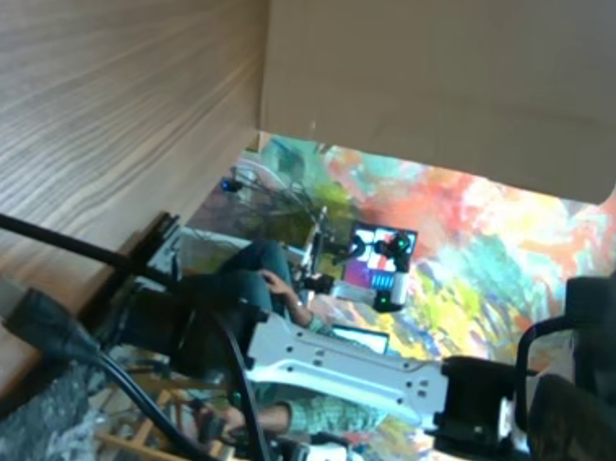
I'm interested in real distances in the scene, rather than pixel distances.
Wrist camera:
What is the direct line distance between the spot at pixel (509,419) and the spot at pixel (530,247)?
Answer: 7.0ft.
Q: distance between the spot at pixel (551,122) and the spot at pixel (494,229)?
Answer: 5.5ft.
Can you tell me whether the spot at pixel (551,122) or the spot at pixel (530,247) is closer to the camera?
Answer: The spot at pixel (551,122).
Roughly how far is the spot at pixel (395,75) from the spot at pixel (275,184) in the actual scene?
Answer: 6.0ft.
